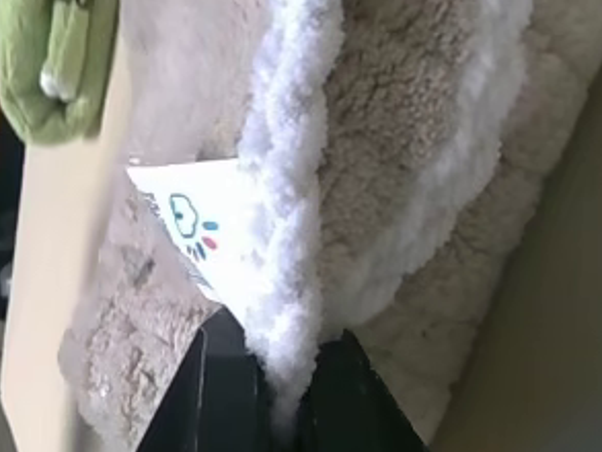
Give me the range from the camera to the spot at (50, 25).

16.7 inches

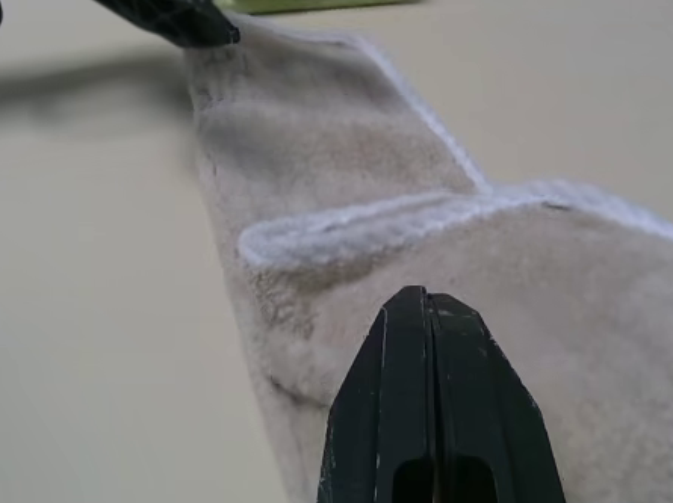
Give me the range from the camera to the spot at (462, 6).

17.9 inches

